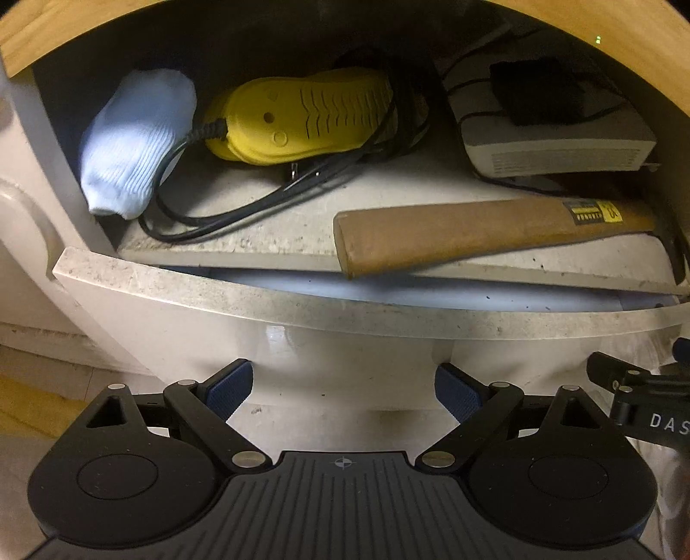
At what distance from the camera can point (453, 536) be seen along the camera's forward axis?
0.127 feet

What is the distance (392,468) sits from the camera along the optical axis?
0.192 feet

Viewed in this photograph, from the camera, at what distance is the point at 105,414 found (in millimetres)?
72

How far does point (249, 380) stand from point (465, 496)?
106mm

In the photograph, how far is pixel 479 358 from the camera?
12.6cm

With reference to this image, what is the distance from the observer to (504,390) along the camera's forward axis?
9.2 centimetres

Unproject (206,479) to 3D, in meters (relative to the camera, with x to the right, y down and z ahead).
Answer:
(-0.027, 0.037, 0.051)

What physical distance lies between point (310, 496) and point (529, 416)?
0.239 feet

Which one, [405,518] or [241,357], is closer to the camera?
[405,518]

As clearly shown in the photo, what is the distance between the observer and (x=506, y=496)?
4.6cm

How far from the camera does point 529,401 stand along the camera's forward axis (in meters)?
0.09

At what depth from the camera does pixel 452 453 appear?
0.205 feet

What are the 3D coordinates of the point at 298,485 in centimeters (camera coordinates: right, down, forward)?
(-0.8, 3.8, 5.3)

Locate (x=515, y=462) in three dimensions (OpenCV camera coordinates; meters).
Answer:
(0.037, 0.037, 0.054)

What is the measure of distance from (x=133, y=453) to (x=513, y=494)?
0.260 feet

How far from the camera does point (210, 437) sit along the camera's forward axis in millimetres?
67

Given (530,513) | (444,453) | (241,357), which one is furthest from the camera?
(241,357)

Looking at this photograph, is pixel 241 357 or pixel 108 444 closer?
pixel 108 444

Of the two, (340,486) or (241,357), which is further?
(241,357)

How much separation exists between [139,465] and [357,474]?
4.6 centimetres

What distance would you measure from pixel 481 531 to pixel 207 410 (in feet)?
0.24

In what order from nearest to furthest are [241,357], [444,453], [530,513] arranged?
[530,513] → [444,453] → [241,357]
